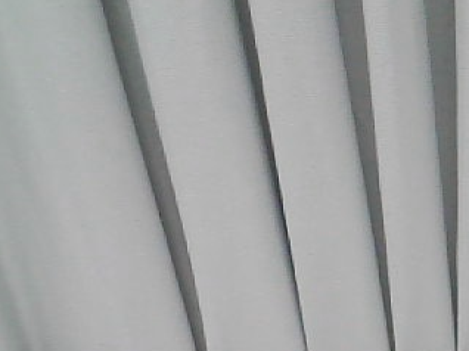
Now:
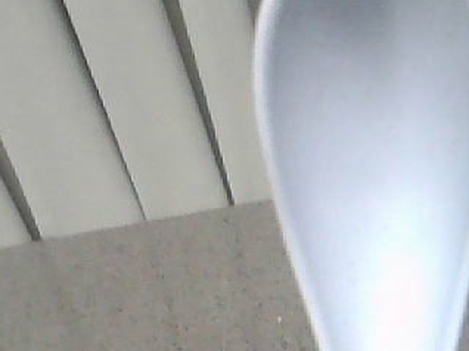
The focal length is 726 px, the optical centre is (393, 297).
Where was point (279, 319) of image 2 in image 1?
out of view
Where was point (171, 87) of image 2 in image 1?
[357, 244]
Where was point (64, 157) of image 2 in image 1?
[247, 299]
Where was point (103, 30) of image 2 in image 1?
[306, 188]
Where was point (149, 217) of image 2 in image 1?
out of view
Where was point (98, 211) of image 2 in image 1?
out of view
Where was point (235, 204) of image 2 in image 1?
out of view
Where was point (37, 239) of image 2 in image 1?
out of view
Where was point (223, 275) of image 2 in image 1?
out of view
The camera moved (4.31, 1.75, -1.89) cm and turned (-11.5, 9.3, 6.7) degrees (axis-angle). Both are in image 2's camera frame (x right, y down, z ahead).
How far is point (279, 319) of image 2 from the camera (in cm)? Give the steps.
Same point in image 1: out of view, so can't triangulate
Estimated depth ≈ 57.5 cm
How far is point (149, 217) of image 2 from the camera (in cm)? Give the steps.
Same point in image 1: out of view, so can't triangulate
Estimated depth ≈ 69.7 cm
